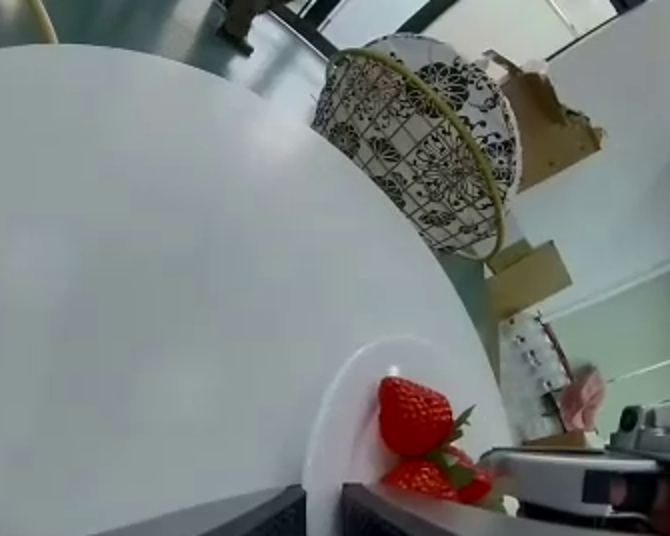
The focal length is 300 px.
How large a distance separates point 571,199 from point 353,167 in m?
3.19

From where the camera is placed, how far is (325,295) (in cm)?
16.2

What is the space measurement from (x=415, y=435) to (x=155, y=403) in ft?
0.35

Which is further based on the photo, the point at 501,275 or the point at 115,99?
the point at 501,275

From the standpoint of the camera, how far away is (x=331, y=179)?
23.1 centimetres

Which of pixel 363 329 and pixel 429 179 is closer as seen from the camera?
pixel 363 329

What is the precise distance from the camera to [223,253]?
5.21 inches

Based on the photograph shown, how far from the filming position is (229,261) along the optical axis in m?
0.13

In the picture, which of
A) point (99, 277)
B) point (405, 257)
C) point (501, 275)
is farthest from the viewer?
point (501, 275)

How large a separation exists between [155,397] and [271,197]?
125mm

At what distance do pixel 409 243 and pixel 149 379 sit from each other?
0.23 metres

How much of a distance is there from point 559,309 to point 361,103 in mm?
3699

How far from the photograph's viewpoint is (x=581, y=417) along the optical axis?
10.235 ft

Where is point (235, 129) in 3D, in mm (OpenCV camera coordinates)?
(-62, -90, 186)

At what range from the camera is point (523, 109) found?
6.315ft

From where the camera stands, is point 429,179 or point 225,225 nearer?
point 225,225

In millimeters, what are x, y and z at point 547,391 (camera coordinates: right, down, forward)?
(2898, 1519, 3378)

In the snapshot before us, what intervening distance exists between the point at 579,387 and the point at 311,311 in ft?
15.07

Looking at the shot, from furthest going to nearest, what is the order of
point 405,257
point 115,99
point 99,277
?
point 405,257 > point 115,99 > point 99,277

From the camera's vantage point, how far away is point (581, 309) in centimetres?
297.1

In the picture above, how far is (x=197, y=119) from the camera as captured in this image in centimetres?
16.8

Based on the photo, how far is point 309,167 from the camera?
21.9cm

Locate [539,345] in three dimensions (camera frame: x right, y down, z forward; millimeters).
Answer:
(2437, 810, 3139)
